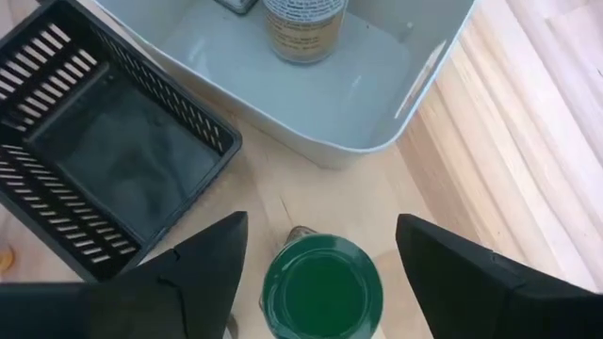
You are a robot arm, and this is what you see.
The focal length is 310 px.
### Moving right, would the black basket near (x=104, y=161) be retreating from the gripper? True or false?
false

### i need to know: does the green lid go farther from the camera or closer to the camera when it's moved to the black basket near (x=104, y=161)?
farther

### to bring the green lid to the brown-lidded jar, closer to camera or farther from camera?
farther

### Assuming the black basket near (x=104, y=161) stays put, should the green lid be carried down or up in the picture to reach it?
up

### The green lid remains still. In the picture, must the brown-lidded jar travel down or up to get to it?
down

